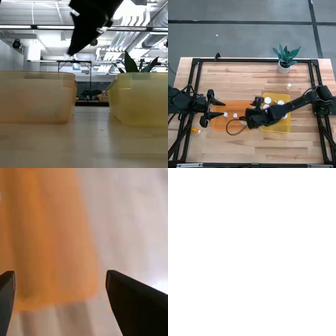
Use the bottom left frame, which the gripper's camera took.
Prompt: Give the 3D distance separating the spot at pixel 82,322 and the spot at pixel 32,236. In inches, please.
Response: 4.3in.

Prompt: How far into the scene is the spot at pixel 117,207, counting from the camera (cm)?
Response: 28.6cm.

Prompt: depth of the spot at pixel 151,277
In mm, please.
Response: 287mm.

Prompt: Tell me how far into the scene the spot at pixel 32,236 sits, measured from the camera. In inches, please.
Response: 8.3in.

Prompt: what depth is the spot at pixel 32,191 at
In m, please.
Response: 0.224m.

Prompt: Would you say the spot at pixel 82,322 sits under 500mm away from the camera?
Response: Yes.

